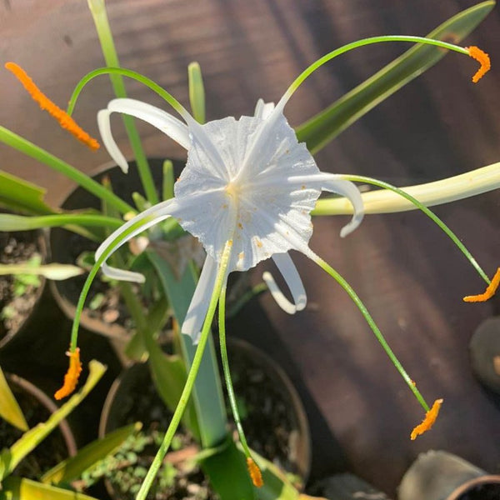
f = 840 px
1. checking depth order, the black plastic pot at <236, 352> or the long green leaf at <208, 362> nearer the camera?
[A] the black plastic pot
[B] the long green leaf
[B] the long green leaf
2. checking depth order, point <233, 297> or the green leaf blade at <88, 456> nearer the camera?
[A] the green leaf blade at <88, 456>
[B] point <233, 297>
[A] the green leaf blade at <88, 456>
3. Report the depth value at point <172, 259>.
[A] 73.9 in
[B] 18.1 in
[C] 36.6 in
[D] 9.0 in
[B] 18.1 in
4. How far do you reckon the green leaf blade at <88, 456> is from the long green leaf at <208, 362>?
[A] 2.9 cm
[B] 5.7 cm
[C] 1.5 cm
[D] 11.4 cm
[D] 11.4 cm
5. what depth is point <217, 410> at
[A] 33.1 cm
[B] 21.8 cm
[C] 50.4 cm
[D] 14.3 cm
[C] 50.4 cm
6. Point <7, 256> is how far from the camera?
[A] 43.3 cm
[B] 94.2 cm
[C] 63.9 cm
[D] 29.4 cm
[C] 63.9 cm
